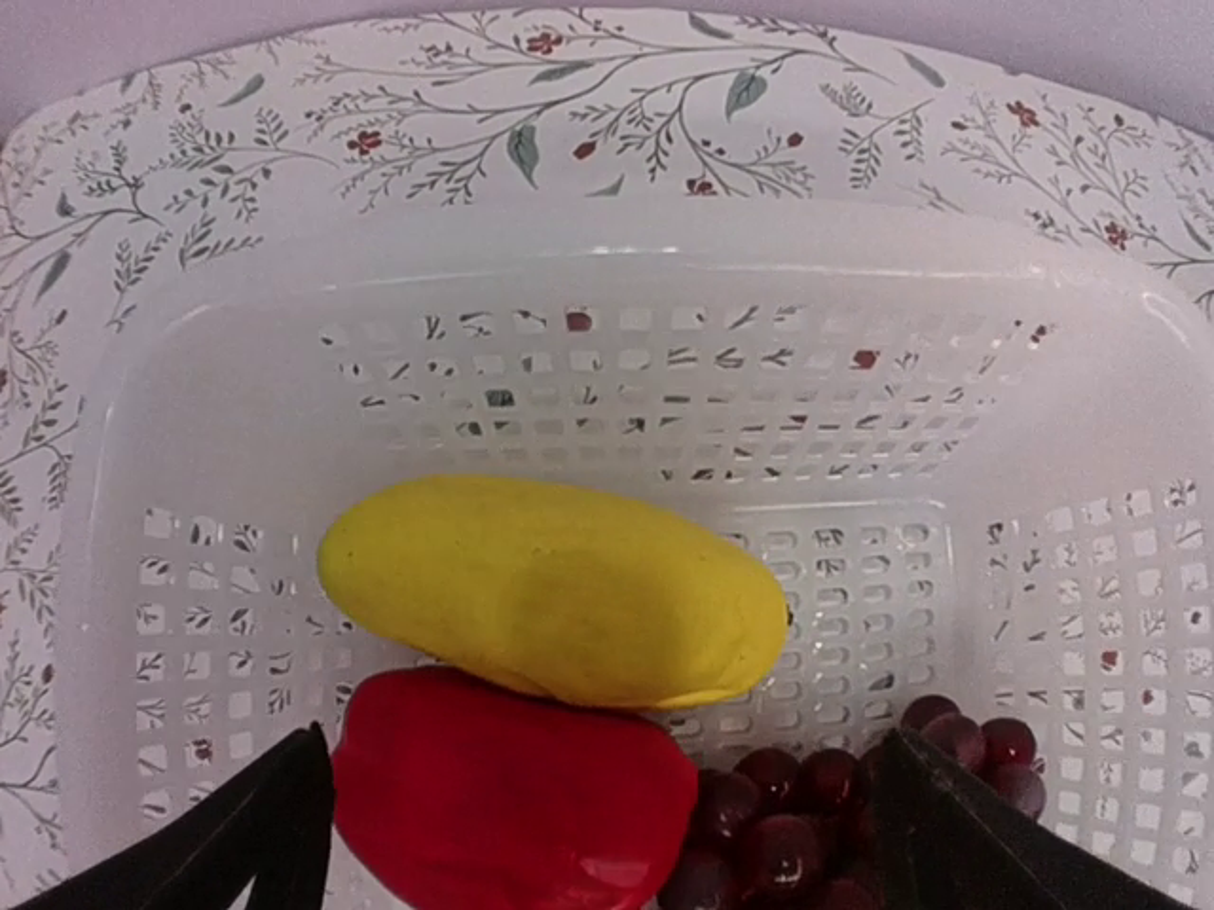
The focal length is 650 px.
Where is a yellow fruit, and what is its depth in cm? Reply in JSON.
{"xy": [575, 596], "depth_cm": 13.5}
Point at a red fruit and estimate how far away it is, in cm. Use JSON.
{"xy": [924, 709], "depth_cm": 16.9}
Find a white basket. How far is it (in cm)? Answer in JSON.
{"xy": [945, 418], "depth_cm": 15.7}
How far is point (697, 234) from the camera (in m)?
0.110
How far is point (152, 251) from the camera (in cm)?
23.6
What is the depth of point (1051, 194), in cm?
23.4
